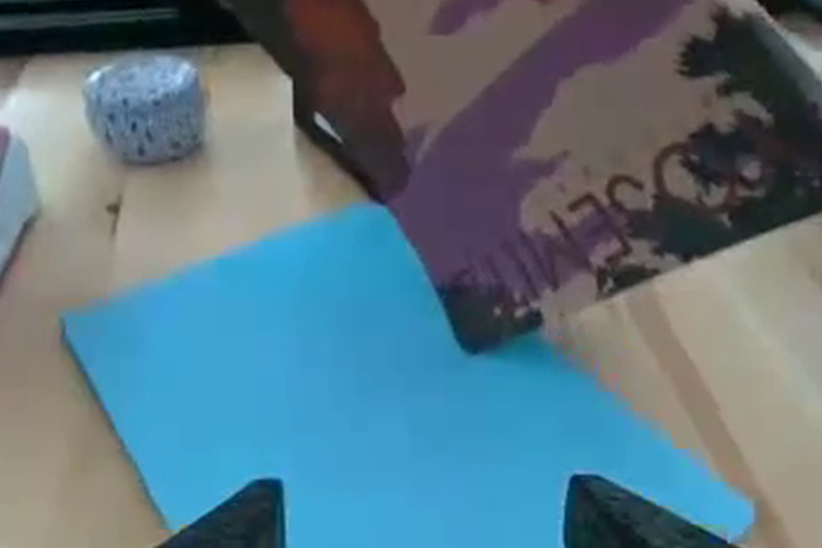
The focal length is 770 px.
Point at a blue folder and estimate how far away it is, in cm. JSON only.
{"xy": [369, 478], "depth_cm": 25.3}
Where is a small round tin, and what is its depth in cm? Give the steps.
Position in the image: (142, 105)
Edges: (86, 108), (204, 108)
Size in the image = 204 - 86 = 118 px
Actual size ≈ 5.9 cm
Depth = focal length · actual size / size in the image = 770 · 5.9 / 118 = 38.5 cm
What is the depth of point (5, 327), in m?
0.32
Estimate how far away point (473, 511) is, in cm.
24.2
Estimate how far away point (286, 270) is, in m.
0.34
